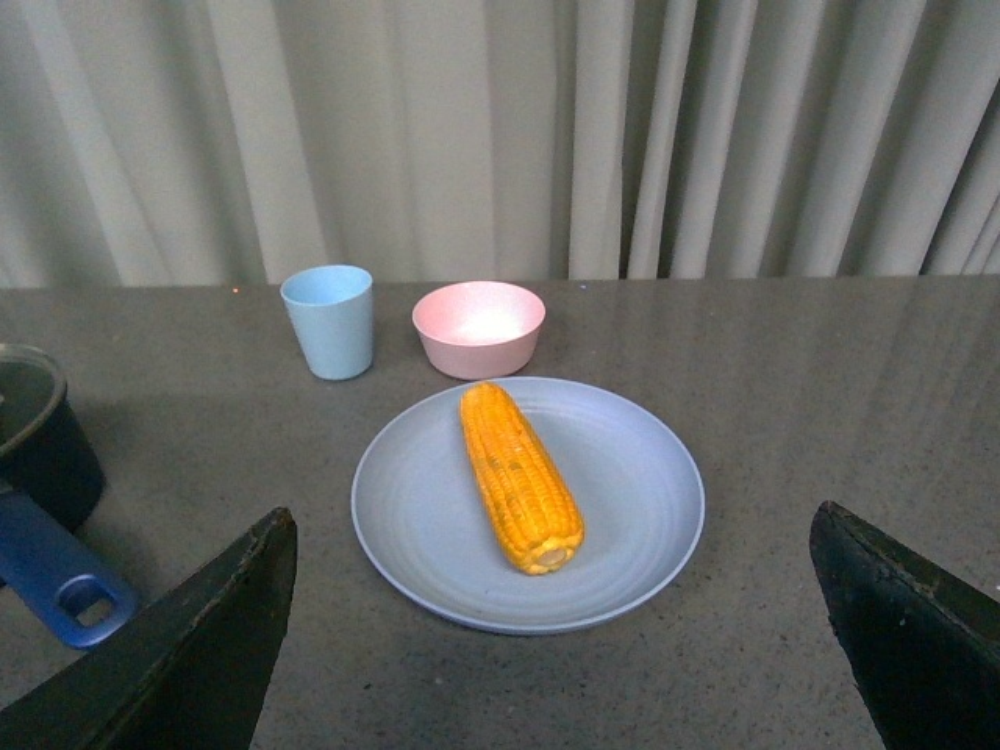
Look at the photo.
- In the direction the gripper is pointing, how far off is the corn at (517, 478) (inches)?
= 8.6
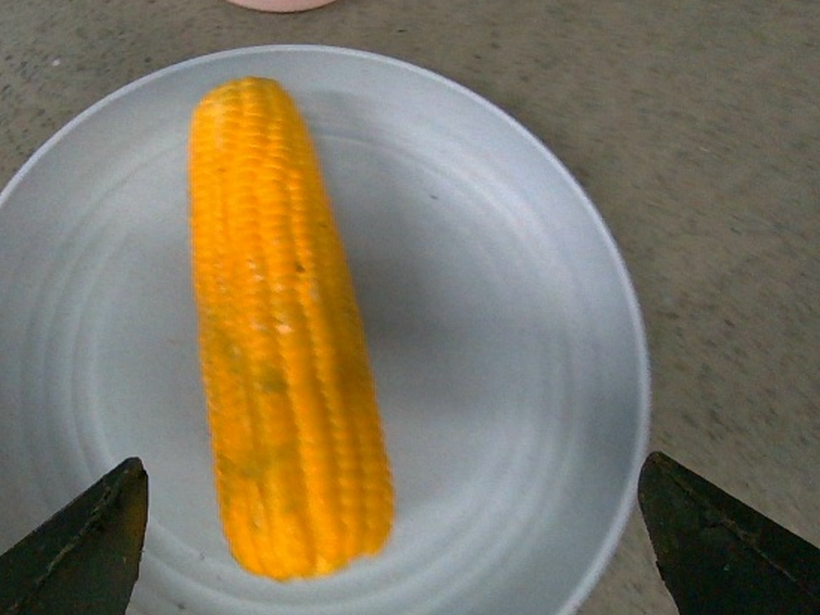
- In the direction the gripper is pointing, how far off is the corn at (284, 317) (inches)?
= 2.7
